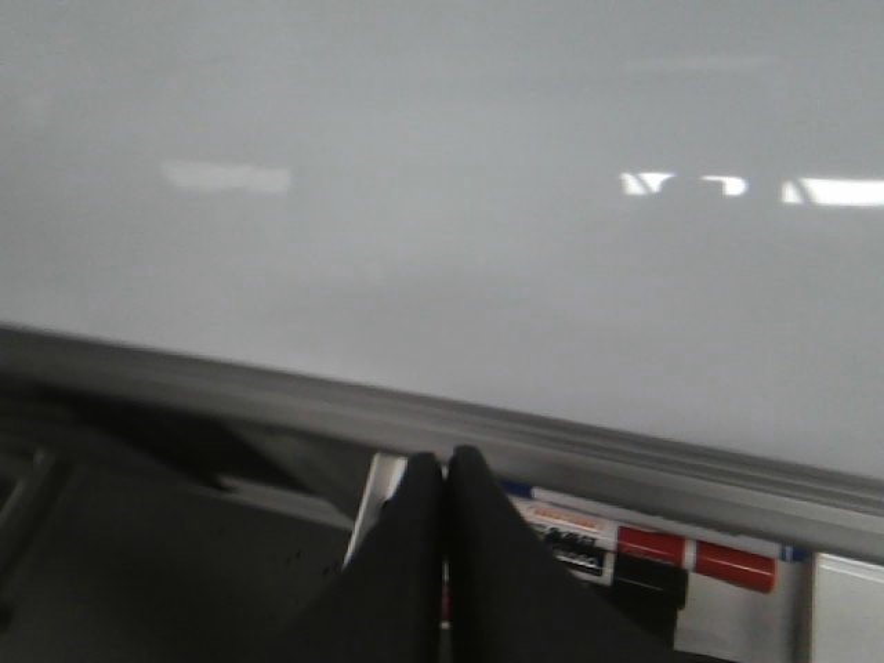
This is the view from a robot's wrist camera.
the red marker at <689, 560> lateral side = Right.
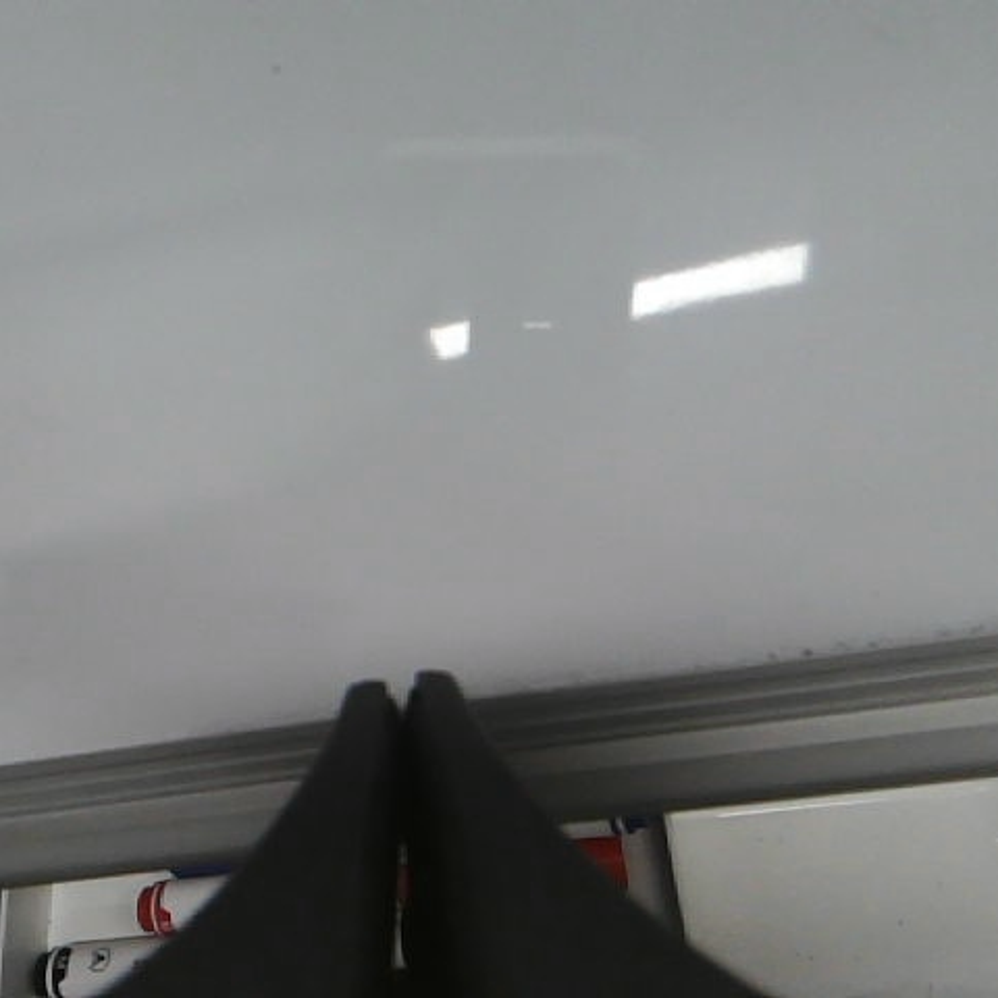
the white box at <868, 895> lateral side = Right.
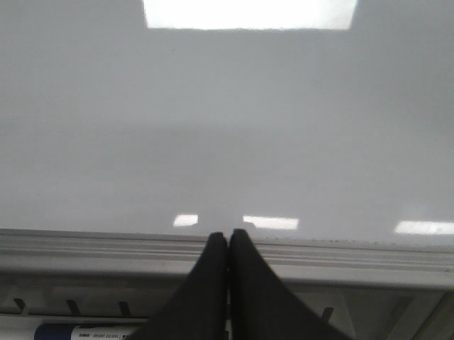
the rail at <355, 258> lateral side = Right.
